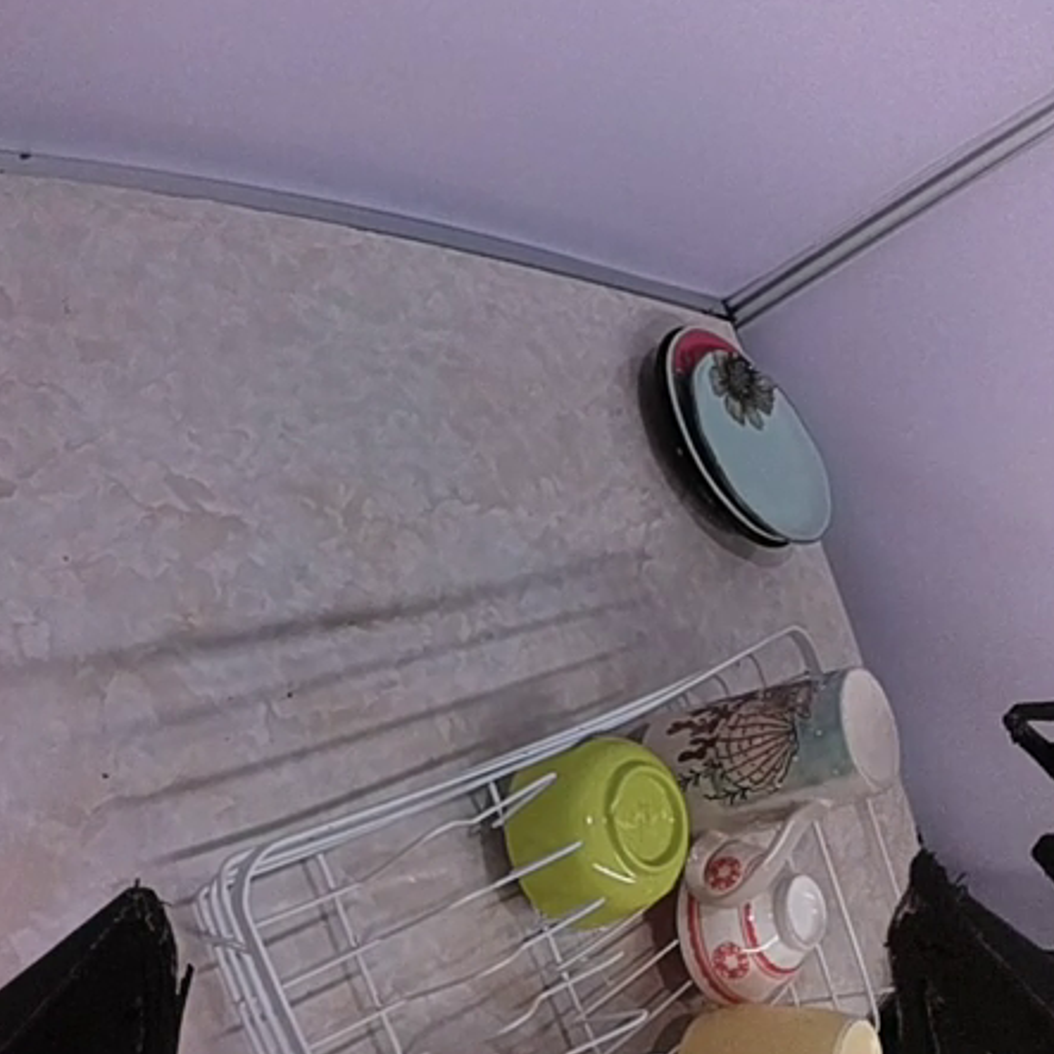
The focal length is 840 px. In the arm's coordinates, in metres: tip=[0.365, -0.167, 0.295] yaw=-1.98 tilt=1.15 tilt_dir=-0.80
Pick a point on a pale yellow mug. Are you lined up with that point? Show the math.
Pale yellow mug: at (738, 1048)
Spot straight below the gripper: (75, 933)
Offset right in the picture ≈ 0.323 m
Offset up in the picture ≈ -0.049 m
Picture right, in the arm's axes = (cos(yaw), sin(yaw)) = (cos(-1.98), sin(-1.98)) = (-0.398, -0.917)
Picture up, in the arm's axes = (-sin(yaw), cos(yaw)) = (0.917, -0.398)
Move = offset right × picture right + offset up × picture up = 0.323 × (-0.398, -0.917) + (-0.049) × (0.917, -0.398) = (-0.173, -0.277) m
New position = tip + move = (0.365, -0.167) + (-0.173, -0.277) = (0.192, -0.444) m
Distance to move = √((-0.173)² + (-0.277)²) = 0.327 m
Lined up (within 0.02 m)? 0.327 ≥ 0.02, so no
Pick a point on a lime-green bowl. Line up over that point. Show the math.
Lime-green bowl: at (610, 802)
Spot straight below the gripper: (75, 933)
Offset right in the picture ≈ 0.233 m
Offset up in the picture ≈ 0.085 m
Picture right, in the arm's axes = (cos(yaw), sin(yaw)) = (cos(-1.98), sin(-1.98)) = (-0.398, -0.917)
Picture up, in the arm's axes = (-sin(yaw), cos(yaw)) = (0.917, -0.398)
Move = offset right × picture right + offset up × picture up = 0.233 × (-0.398, -0.917) + 0.085 × (0.917, -0.398) = (-0.015, -0.247) m
New position = tip + move = (0.365, -0.167) + (-0.015, -0.247) = (0.350, -0.414) m
Distance to move = √((-0.015)² + (-0.247)²) = 0.247 m
Lined up before moving (within 0.02 m)? 0.247 ≥ 0.02, so no
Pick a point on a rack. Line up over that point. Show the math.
Rack: at (384, 948)
Spot straight below the gripper: (75, 933)
Offset right in the picture ≈ 0.149 m
Offset up in the picture ≈ 0.011 m
Picture right, in the arm's axes = (cos(yaw), sin(yaw)) = (cos(-1.98), sin(-1.98)) = (-0.398, -0.917)
Picture up, in the arm's axes = (-sin(yaw), cos(yaw)) = (0.917, -0.398)
Move = offset right × picture right + offset up × picture up = 0.149 × (-0.398, -0.917) + 0.011 × (0.917, -0.398) = (-0.049, -0.141) m
New position = tip + move = (0.365, -0.167) + (-0.049, -0.141) = (0.316, -0.308) m
Distance to move = √((-0.049)² + (-0.141)²) = 0.149 m
Lined up before moving (within 0.02 m)? 0.149 ≥ 0.02, so no
